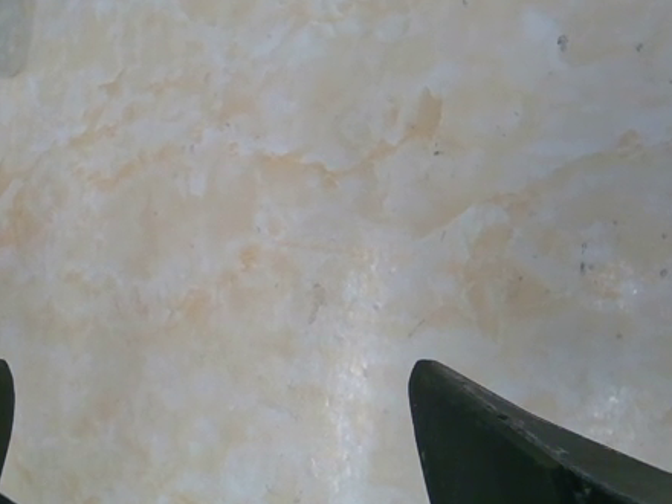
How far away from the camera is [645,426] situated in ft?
0.80

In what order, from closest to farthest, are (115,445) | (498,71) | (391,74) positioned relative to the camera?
1. (498,71)
2. (391,74)
3. (115,445)

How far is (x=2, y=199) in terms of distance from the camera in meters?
0.47

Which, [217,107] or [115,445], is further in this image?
[115,445]

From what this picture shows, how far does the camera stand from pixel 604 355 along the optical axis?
9.86 inches

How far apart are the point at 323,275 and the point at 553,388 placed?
11.1 centimetres

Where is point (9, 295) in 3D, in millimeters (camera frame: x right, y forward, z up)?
(-245, 465, -32)

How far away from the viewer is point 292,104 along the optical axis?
1.077 feet

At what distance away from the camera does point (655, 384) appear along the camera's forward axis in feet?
0.79

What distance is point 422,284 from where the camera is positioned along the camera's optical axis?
28.8 centimetres

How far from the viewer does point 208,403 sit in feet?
1.16

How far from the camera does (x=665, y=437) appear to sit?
239mm

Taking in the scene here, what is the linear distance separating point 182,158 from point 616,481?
1.044 ft

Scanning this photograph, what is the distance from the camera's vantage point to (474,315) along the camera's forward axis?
0.28m

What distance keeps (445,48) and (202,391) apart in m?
0.21

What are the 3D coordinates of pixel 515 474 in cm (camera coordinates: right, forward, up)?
(2.6, 10.0, -3.2)

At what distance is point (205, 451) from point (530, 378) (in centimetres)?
18.1

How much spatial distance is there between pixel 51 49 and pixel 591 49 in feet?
1.15

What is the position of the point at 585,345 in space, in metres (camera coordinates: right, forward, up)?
(0.088, 0.254, -0.034)

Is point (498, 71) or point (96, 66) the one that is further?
point (96, 66)

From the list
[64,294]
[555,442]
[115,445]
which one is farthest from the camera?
[64,294]

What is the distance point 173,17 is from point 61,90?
112mm

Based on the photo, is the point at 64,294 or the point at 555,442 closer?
the point at 555,442
